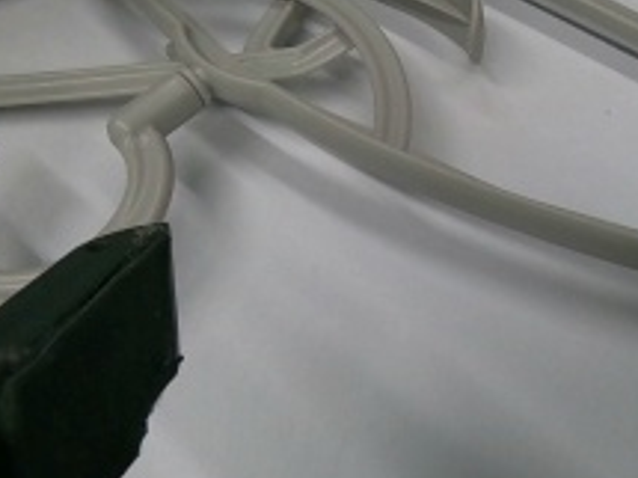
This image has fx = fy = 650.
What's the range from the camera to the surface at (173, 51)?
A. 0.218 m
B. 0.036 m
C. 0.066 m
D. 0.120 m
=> A.
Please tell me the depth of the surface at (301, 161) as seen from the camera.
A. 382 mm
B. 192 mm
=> B.
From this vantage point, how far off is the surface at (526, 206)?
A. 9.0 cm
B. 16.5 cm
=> B.
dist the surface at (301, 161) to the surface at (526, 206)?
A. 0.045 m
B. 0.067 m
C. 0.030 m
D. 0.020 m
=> B.
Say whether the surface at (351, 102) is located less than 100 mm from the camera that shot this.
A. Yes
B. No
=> B.
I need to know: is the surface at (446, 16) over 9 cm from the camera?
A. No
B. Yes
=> B.
